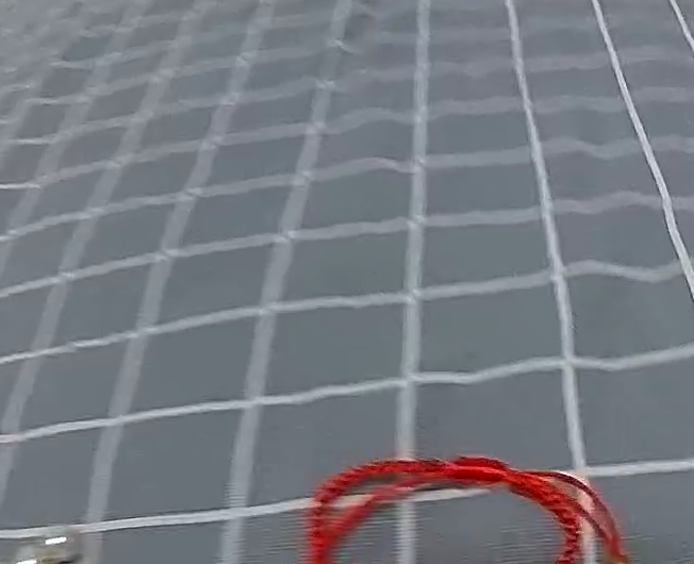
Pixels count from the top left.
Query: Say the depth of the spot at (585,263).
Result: Somewhere near 21.6 cm.
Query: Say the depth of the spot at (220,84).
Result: Somewhere near 33.7 cm.
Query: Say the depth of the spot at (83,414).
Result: Somewhere near 21.2 cm.
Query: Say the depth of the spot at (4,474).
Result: Somewhere near 20.3 cm.
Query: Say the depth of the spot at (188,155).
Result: Somewhere near 30.0 cm.
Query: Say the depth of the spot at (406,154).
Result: Somewhere near 27.3 cm.
